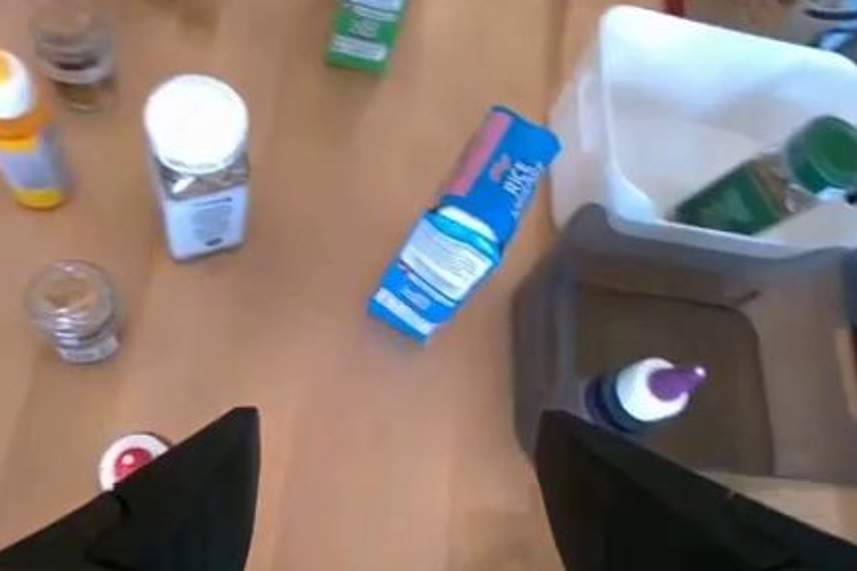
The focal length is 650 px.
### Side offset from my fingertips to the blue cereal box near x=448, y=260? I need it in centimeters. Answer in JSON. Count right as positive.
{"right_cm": 3.5}

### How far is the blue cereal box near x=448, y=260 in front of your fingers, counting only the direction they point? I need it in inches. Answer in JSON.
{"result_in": 7.5}

